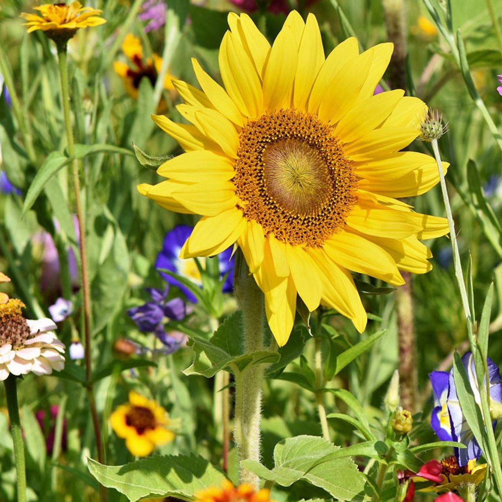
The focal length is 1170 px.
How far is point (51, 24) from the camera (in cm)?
53.0
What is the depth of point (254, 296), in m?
0.482
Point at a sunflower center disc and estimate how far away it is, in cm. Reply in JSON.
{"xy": [294, 177], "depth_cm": 49.9}
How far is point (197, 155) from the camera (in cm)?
46.4
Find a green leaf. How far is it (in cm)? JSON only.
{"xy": [468, 402], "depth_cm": 47.1}
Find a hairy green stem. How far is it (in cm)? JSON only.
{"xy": [250, 374], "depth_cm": 49.1}
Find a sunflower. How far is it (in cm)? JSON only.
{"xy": [301, 169], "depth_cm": 50.3}
